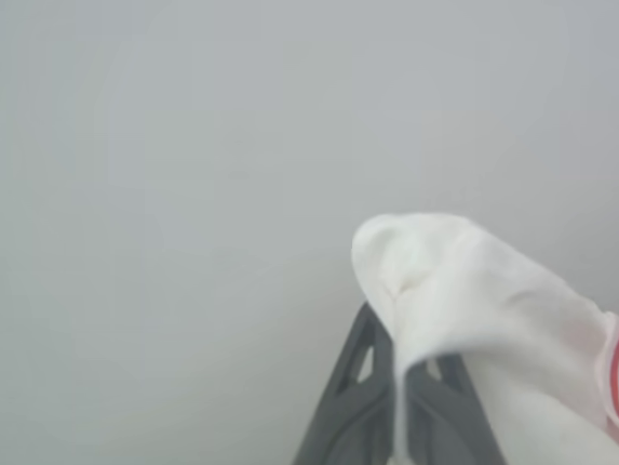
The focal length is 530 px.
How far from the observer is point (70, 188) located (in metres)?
0.374

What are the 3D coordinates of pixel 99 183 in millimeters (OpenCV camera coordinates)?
(-132, -31, 375)

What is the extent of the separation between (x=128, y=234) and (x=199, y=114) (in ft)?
0.310

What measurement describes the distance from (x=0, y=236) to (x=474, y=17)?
1.126 ft

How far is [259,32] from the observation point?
0.355 meters

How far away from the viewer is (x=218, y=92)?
364mm

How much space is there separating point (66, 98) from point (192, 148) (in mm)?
76

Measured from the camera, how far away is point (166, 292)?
401 millimetres

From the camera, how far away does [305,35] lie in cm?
35.7

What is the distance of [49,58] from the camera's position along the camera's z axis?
13.83 inches

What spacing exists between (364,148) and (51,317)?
0.246 meters

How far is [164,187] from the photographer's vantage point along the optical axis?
379mm

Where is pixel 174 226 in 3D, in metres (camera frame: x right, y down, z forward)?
(-0.090, -0.003, 0.387)

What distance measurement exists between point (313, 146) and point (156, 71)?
0.105m

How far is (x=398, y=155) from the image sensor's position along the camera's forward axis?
1.258 ft

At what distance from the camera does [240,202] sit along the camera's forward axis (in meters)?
0.386

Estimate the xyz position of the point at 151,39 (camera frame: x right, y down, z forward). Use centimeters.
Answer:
(-9.2, -11.6, 35.2)

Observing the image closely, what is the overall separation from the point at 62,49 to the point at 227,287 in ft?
0.581
